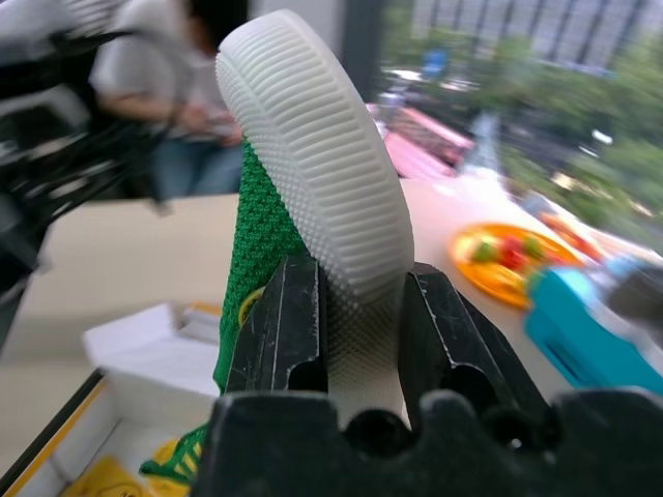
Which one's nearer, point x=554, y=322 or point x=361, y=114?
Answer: point x=361, y=114
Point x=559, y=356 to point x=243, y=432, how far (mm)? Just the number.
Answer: 443
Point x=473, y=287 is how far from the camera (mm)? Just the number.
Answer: 532
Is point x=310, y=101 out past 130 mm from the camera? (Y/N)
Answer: N
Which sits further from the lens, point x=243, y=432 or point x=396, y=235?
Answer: point x=396, y=235
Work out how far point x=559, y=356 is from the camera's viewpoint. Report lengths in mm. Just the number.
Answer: 411
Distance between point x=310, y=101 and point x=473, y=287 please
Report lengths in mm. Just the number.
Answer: 502
